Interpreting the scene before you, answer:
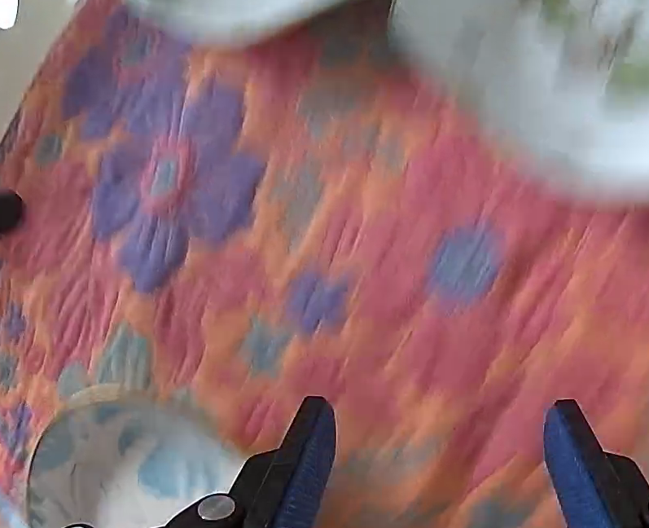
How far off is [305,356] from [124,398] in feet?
0.32

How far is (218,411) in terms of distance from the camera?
0.24m

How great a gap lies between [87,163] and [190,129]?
81mm

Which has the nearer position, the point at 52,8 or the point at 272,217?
the point at 272,217

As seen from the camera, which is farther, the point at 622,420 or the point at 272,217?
the point at 272,217

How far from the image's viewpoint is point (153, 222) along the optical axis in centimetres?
26.6

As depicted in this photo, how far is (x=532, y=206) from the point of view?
8.06 inches

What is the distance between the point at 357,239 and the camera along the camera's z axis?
229 mm

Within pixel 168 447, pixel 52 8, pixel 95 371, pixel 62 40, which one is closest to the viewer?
pixel 168 447

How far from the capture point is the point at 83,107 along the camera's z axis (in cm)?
29.7

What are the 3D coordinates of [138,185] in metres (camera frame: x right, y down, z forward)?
(-0.108, -0.044, 0.272)

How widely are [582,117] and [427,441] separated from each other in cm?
16.3

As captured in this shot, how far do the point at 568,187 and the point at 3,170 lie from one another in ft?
1.23

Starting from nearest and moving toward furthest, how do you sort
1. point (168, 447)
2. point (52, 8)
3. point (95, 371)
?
point (168, 447) < point (95, 371) < point (52, 8)

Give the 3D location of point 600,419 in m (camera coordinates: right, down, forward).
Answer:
(0.117, 0.068, 0.185)

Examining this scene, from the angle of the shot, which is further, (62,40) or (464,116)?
(62,40)

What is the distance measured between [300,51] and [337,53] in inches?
0.81

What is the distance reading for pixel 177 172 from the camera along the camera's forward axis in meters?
0.26

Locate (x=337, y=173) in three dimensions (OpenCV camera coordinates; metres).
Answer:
(0.006, -0.042, 0.236)

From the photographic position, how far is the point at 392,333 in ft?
0.72

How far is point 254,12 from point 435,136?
12.5cm

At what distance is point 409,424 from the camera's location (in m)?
0.21

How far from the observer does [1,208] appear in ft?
0.98
